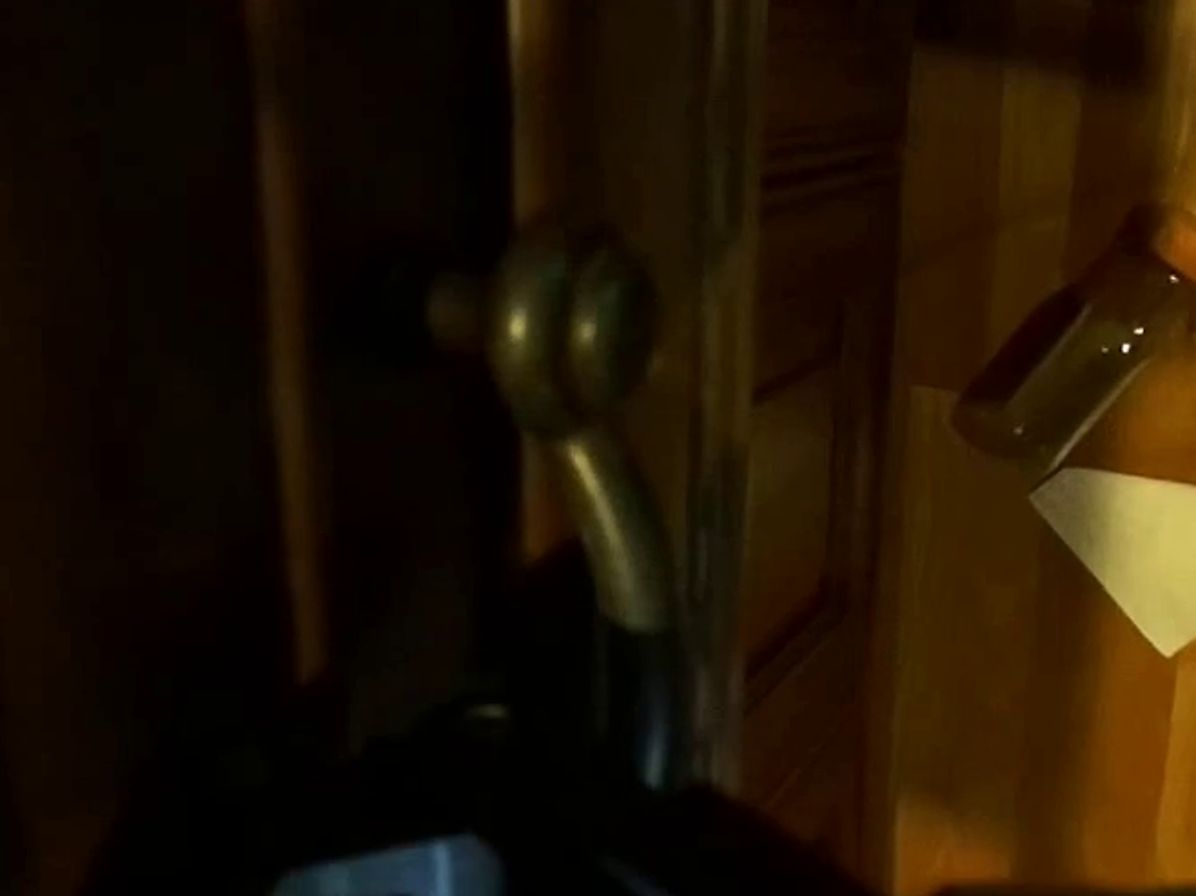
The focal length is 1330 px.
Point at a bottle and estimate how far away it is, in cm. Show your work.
Pixel: (1109, 323)
Edge pixels: (1051, 295), (1133, 377)
Size in the image = sqrt((1133 - 1051)^2 + (377 - 295)^2) = 116 px
Real size: about 8.0 cm
Distance = focal length * real size / size in the image = 1330 * 8.0 / 116 = 91.7 cm
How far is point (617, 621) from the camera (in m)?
0.14
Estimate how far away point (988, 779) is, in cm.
103.3
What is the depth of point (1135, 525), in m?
0.93
